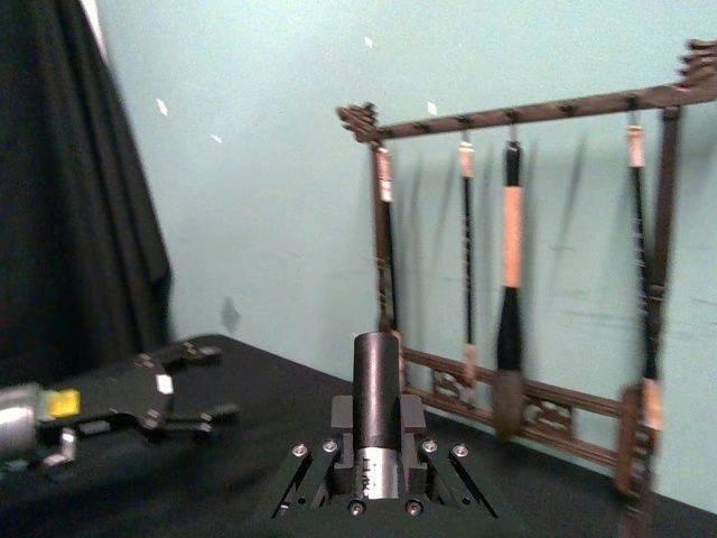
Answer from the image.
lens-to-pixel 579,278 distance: 39.2 centimeters
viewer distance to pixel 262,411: 57.4 centimeters
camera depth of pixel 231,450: 50.1 centimeters
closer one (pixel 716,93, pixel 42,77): pixel 716,93
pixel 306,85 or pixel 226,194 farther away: pixel 226,194
